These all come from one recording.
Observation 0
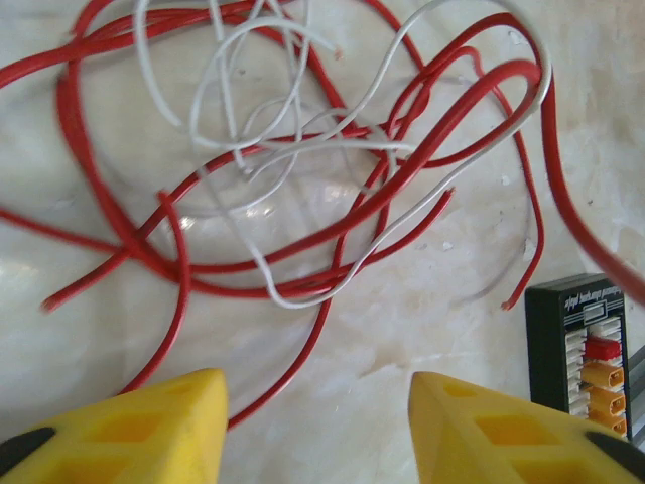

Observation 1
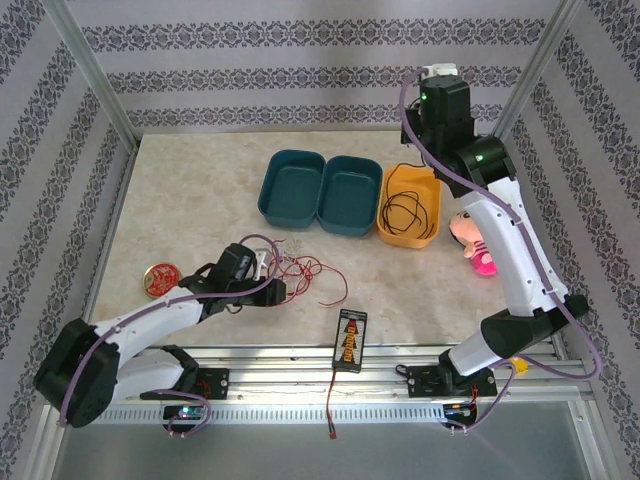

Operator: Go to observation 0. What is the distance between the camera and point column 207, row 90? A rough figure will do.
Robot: Close to 13 centimeters.
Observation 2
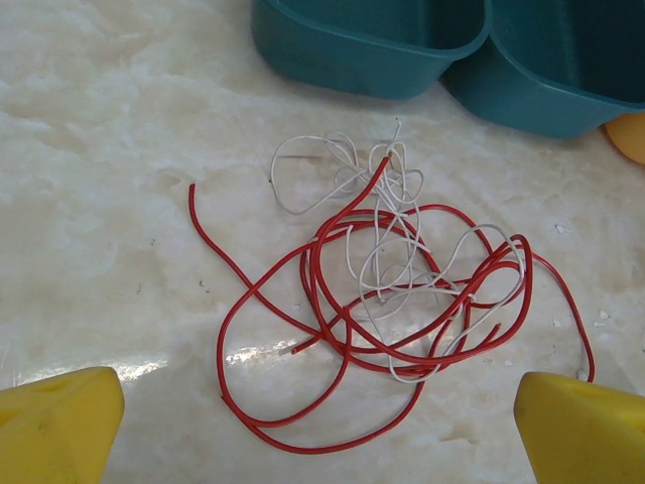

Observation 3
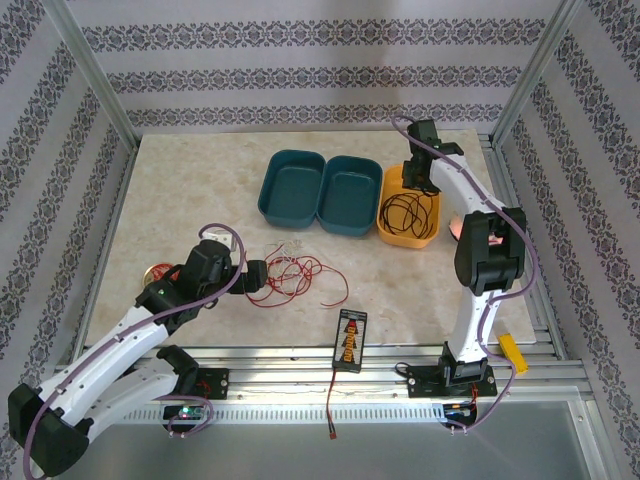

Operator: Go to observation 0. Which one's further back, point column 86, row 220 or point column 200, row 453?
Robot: Looks like point column 86, row 220.
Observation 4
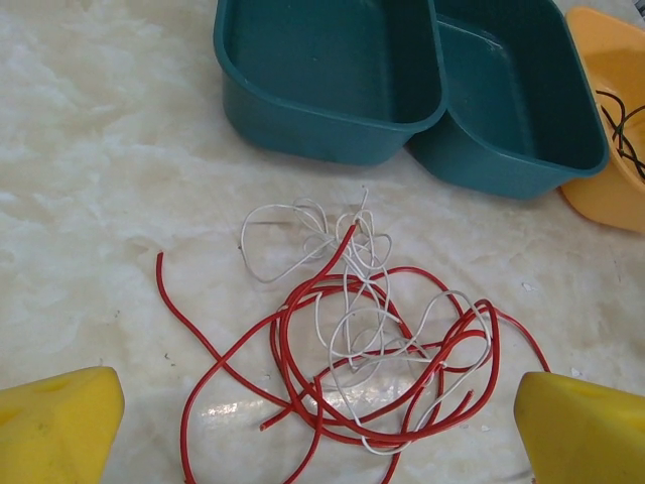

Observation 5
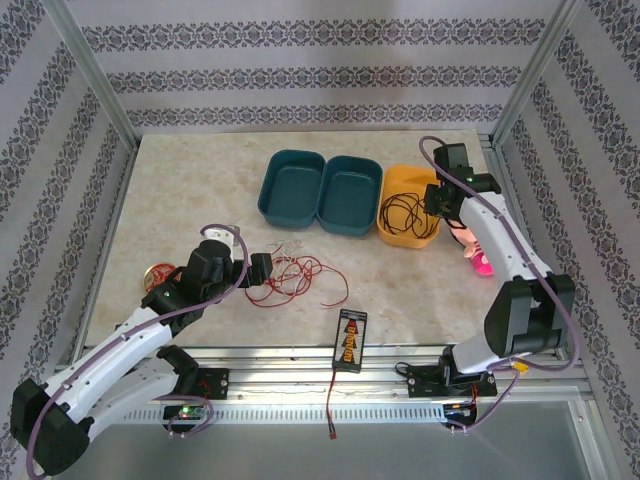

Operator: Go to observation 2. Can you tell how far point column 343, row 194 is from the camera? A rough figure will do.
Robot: Maybe 27 centimeters.
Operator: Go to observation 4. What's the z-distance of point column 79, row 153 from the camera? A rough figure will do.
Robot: I'd say 25 centimeters.
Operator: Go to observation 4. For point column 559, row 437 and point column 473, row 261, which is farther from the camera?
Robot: Point column 473, row 261 is further.
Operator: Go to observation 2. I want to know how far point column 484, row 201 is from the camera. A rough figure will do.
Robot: Looks like 30 centimeters.
